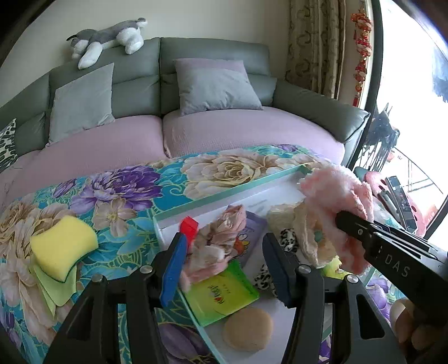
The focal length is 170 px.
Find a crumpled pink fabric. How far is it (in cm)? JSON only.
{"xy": [215, 243], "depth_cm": 16.8}
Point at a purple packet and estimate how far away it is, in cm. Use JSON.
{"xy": [252, 229], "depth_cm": 22.2}
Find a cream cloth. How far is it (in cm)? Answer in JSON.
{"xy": [305, 229], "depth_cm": 17.3}
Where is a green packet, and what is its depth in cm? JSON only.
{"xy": [221, 293], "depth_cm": 14.3}
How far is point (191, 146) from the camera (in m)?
0.470
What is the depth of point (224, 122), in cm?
59.0
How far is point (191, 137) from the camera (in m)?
0.504
